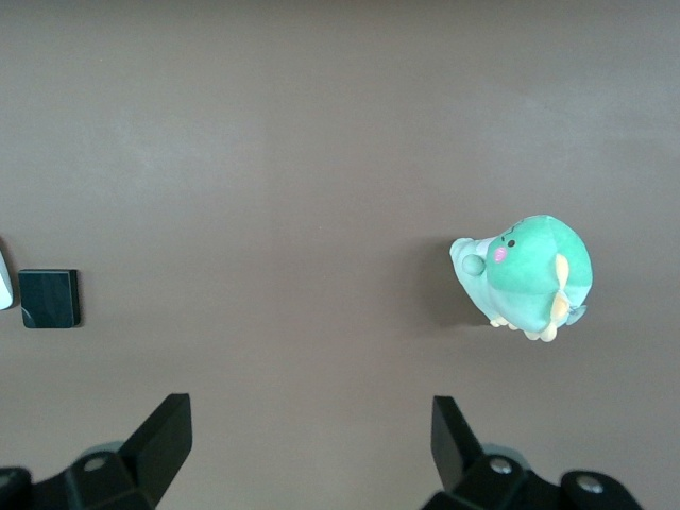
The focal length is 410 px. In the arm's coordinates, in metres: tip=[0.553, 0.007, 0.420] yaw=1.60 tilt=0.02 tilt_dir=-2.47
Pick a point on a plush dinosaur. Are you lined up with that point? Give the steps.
Plush dinosaur: at (525, 274)
Spot straight below the gripper: (334, 268)
Error right in the image ≈ 0.196 m
Error up in the image ≈ 0.014 m
Image right, in the arm's axes = (cos(yaw), sin(yaw)) = (cos(1.60), sin(1.60)) = (-0.029, 1.000)
Image up, in the arm's axes = (-sin(yaw), cos(yaw)) = (-1.000, -0.029)
Move = error right * image right + error up * image up = 0.196 * (-0.029, 1.000) + 0.014 * (-1.000, -0.029) = (-0.020, 0.196) m
Goal = tip + move = (0.553, 0.007) + (-0.020, 0.196) = (0.533, 0.203) m
Length of the move = sqrt((-0.020)^2 + 0.196^2) = 0.197 m
Lined up (within 0.02 m)? 0.197 >= 0.02, so no
